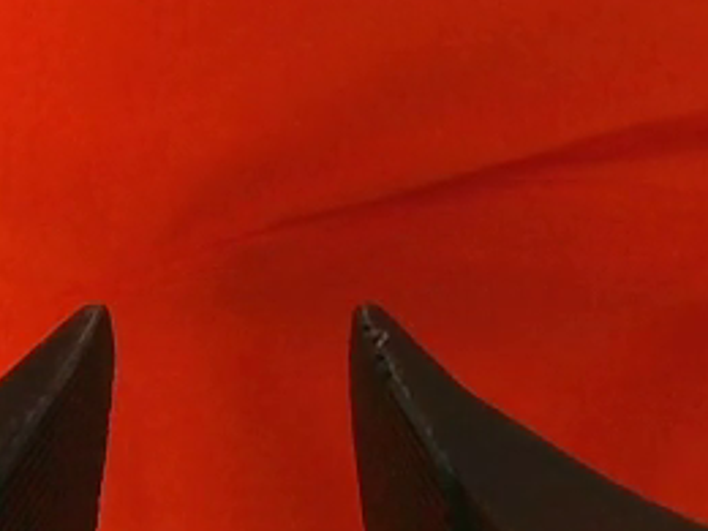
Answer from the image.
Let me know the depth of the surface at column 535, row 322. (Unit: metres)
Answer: Depth: 0.197 metres.
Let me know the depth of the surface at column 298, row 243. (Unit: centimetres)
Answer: Around 20.3 centimetres.
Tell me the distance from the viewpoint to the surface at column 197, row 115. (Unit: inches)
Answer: Depth: 7.7 inches.
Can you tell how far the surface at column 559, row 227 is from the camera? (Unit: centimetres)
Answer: Maybe 19.4 centimetres.
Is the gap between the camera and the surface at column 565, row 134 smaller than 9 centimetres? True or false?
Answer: False.
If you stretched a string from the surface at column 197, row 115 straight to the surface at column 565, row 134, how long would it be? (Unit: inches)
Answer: Estimated: 2.6 inches.
